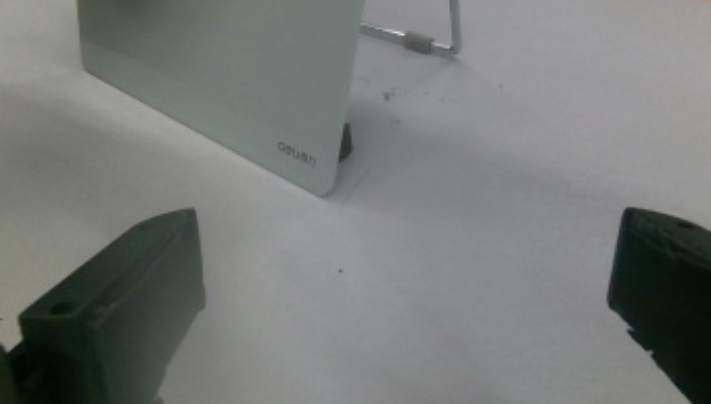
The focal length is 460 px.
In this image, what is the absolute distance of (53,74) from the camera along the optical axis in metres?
0.296

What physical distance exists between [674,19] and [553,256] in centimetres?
24.5

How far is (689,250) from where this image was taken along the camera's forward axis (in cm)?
7.3

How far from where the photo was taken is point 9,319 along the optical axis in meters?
0.162

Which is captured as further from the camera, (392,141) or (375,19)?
(375,19)

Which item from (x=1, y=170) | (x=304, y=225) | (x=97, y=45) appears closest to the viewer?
(x=304, y=225)

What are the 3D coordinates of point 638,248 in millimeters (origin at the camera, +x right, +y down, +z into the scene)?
(53, 9, 83)

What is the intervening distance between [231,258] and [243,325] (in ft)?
0.101

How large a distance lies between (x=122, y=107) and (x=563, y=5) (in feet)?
1.014

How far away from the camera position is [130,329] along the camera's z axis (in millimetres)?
65

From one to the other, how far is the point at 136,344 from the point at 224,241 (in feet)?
0.387

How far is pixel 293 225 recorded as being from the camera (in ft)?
0.614

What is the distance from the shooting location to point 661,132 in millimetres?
219

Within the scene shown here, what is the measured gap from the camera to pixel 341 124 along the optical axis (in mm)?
180

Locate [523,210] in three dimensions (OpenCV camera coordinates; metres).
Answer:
(0.070, 0.003, 0.187)

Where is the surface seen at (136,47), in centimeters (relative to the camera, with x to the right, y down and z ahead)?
(-12.0, -8.5, 25.0)

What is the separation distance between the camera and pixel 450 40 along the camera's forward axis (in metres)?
0.302

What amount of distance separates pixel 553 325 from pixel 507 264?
0.089ft

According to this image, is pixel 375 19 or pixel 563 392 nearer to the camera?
pixel 563 392

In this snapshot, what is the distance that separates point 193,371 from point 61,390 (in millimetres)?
90

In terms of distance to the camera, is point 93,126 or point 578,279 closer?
point 578,279

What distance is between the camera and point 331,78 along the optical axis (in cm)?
17.5

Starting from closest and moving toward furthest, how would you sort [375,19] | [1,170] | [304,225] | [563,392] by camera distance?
[563,392]
[304,225]
[1,170]
[375,19]
